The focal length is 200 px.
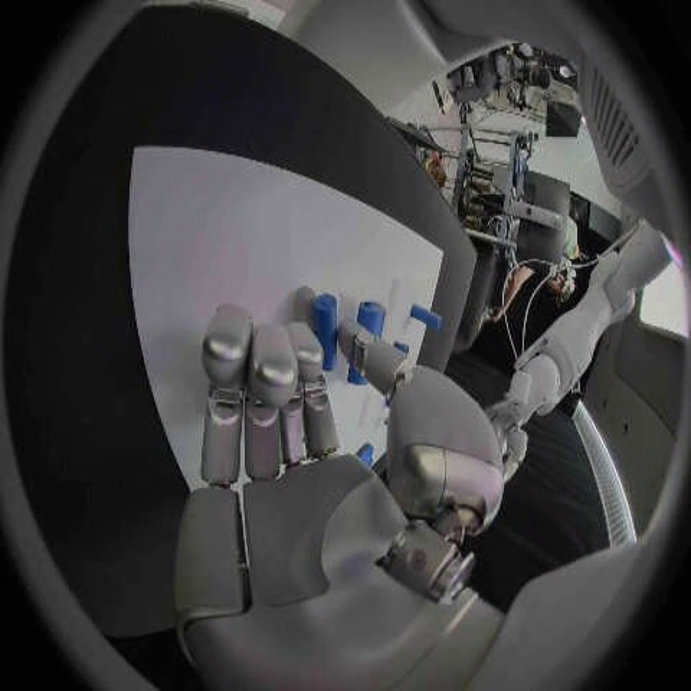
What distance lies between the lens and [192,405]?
100 millimetres

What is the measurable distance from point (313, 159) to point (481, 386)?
2.746 meters

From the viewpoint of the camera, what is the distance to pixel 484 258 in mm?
1077

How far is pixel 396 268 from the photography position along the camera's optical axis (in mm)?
207

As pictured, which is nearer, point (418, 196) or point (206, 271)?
point (206, 271)

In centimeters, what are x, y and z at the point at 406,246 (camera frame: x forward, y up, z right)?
(20.9, 9.2, 7.8)

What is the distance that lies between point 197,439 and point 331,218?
0.530ft

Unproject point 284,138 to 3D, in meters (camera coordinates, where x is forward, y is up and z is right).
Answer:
(0.090, 0.101, -0.034)

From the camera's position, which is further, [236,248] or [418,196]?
[418,196]

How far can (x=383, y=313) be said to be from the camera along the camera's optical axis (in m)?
0.161

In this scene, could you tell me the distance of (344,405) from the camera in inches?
8.88

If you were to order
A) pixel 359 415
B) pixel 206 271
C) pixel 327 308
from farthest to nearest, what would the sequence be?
1. pixel 359 415
2. pixel 327 308
3. pixel 206 271

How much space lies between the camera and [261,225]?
0.100 metres

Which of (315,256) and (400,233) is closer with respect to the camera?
(315,256)

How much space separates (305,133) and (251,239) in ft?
0.226

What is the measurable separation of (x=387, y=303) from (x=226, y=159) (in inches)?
7.35

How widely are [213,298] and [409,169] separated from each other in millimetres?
220

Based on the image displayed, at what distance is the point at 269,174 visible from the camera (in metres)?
0.092

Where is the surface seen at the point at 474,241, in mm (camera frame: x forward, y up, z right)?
(1094, 584, 943)

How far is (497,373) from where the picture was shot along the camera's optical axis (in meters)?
2.344

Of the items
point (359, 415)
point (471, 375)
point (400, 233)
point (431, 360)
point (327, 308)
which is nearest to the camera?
point (327, 308)

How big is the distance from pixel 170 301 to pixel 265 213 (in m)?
0.066

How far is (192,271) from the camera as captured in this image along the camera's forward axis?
8.1 cm
